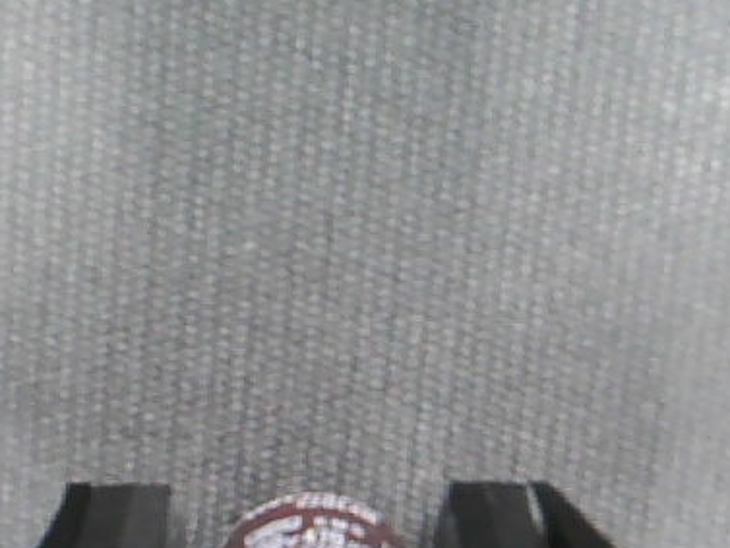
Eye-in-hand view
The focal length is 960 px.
What's the z-distance of the point at (x=256, y=167) from the camera? No need to be exact. Answer in a sentence.
Answer: I'd estimate 0.13 metres.
What's the distance from my viewpoint to the point at (x=456, y=363)? No need to be exact. Tell me briefly.
Answer: Somewhere near 0.14 metres.
Let me check the distance from the point at (x=194, y=41) to the point at (x=256, y=167). No need to be exact. Answer in a sentence.
Answer: I get 0.02 metres.
distance camera the point at (x=194, y=41)
No need to be exact. Tell me briefly.
Answer: Approximately 0.13 metres.
